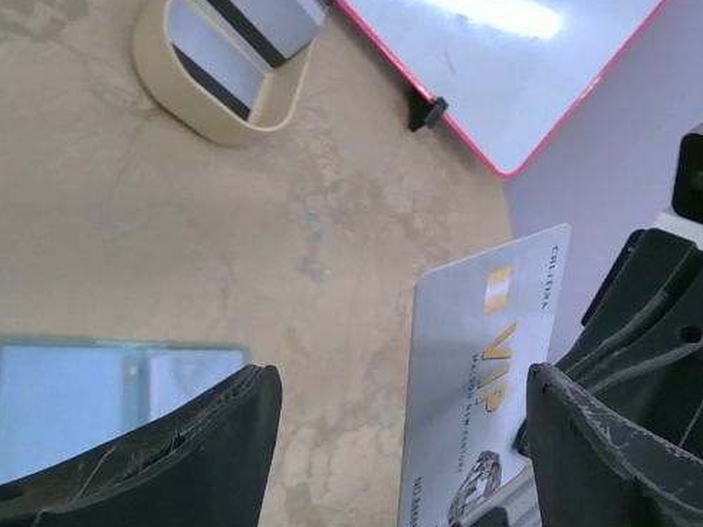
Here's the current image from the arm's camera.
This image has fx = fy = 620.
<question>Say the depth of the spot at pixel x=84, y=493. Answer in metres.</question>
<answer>0.075m</answer>
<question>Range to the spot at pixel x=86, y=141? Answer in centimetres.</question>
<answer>36.6cm</answer>
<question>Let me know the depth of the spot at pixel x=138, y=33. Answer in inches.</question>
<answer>15.4in</answer>
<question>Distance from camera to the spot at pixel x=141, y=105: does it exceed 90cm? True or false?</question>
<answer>false</answer>
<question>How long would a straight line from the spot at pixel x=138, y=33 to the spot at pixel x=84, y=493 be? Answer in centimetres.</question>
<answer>36.7cm</answer>
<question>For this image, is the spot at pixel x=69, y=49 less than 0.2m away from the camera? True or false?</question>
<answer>false</answer>
